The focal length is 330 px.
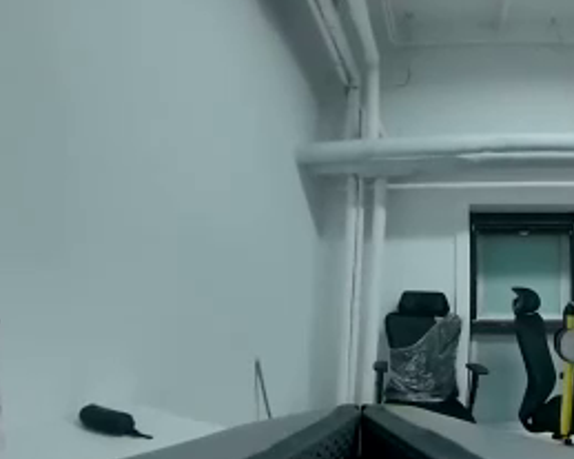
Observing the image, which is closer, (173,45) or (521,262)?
(173,45)

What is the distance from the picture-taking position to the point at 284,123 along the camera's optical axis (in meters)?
2.16

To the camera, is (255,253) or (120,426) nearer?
(120,426)

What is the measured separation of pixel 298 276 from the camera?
2302 millimetres

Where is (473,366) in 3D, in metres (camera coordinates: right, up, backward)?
(1.073, -0.824, -1.669)

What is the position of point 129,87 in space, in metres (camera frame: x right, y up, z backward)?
(-0.541, 0.472, -1.073)

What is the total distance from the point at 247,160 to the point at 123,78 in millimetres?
801

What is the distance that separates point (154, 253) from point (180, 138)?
18.21 inches

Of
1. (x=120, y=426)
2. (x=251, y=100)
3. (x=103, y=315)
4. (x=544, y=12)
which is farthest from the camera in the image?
(x=544, y=12)

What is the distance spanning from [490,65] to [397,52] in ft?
2.58

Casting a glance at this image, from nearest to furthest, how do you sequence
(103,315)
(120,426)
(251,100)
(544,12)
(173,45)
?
(120,426) < (103,315) < (173,45) < (251,100) < (544,12)

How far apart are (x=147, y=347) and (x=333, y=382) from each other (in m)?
1.71

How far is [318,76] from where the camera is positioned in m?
2.72

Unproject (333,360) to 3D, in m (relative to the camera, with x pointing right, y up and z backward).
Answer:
(0.334, -1.008, -2.434)

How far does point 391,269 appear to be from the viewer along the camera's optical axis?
2371mm

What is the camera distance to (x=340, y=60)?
2295mm

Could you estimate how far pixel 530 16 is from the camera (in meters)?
2.09

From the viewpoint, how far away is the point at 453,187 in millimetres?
2324

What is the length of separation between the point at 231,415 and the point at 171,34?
1693 mm

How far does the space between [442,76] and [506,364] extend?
239.9 cm

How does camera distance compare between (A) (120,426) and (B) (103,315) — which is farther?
(B) (103,315)

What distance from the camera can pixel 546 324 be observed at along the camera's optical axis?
2.03m

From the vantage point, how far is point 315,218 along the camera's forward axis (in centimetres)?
263.4
